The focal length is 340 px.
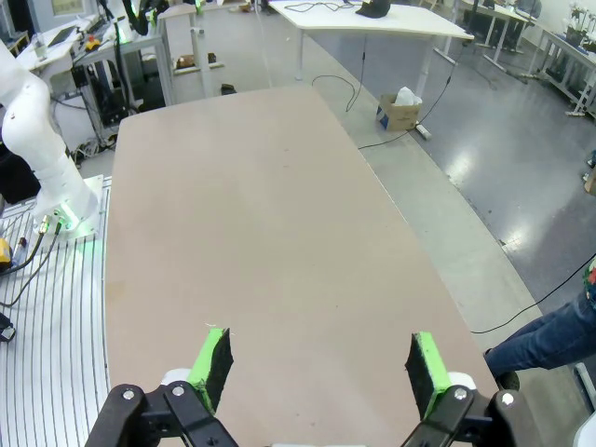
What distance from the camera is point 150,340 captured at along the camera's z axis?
49.1cm

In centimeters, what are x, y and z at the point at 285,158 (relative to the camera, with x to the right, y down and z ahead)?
(-2.8, -18.1, 76.5)

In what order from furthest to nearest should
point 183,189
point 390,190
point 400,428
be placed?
point 390,190
point 183,189
point 400,428

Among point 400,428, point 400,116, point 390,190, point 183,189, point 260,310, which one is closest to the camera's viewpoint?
point 400,428

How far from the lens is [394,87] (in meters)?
2.904

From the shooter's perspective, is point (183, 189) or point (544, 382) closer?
point (183, 189)

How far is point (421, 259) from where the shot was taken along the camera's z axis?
0.603 m

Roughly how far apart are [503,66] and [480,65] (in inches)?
23.21

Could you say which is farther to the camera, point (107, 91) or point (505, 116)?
point (505, 116)

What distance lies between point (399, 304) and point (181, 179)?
0.533 metres

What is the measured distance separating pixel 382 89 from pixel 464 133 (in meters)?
0.867

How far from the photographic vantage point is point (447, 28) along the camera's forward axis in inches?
66.57

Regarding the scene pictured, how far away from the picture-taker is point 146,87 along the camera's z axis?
2.473 meters

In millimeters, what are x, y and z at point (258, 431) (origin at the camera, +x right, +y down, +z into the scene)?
(-55, 278, 415)

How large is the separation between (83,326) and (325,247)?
0.572 m

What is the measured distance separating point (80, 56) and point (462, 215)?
8.852 ft

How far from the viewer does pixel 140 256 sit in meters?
0.589

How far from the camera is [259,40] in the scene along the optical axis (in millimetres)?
3548

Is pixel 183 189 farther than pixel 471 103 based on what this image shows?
No

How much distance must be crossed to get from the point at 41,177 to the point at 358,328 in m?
0.814

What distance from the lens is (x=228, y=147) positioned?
2.578ft

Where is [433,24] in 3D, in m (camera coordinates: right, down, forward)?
(0.866, -1.345, 1.694)

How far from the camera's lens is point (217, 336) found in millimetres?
123
